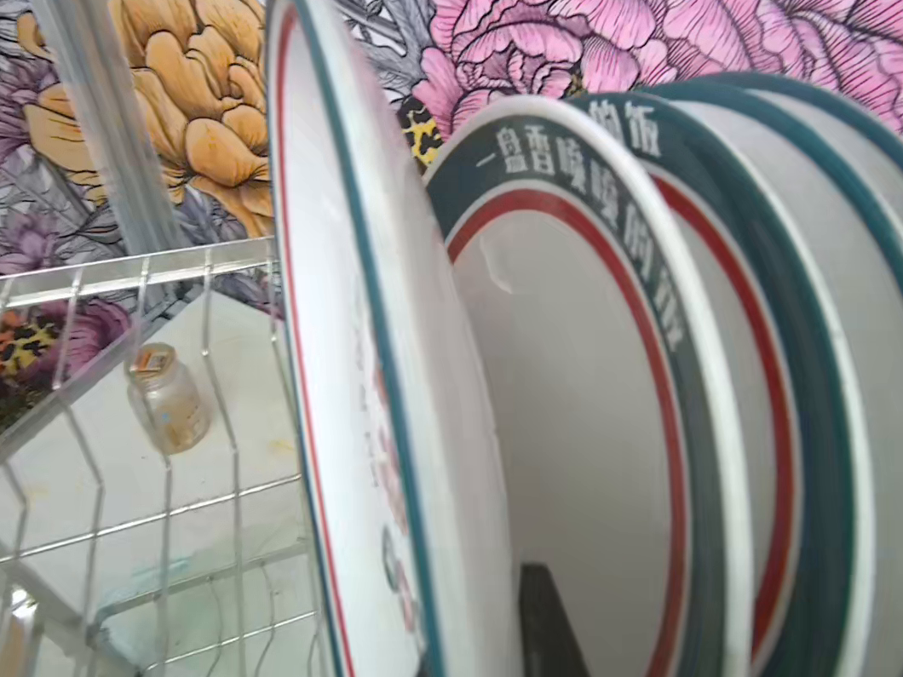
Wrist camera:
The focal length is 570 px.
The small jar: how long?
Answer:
I'd say 10 cm.
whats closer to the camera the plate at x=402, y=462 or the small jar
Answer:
That would be the plate.
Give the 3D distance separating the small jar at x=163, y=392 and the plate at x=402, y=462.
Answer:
Estimated: 49 cm.
